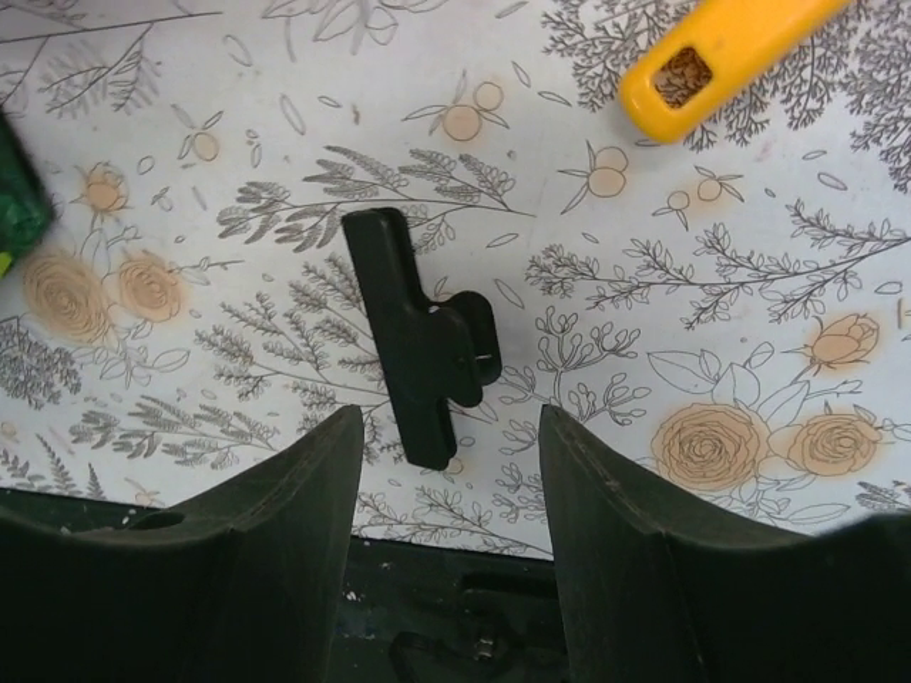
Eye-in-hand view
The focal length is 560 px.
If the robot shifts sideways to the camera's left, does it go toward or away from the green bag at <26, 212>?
toward
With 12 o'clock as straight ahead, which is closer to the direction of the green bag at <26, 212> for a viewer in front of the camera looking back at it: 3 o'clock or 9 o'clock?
3 o'clock
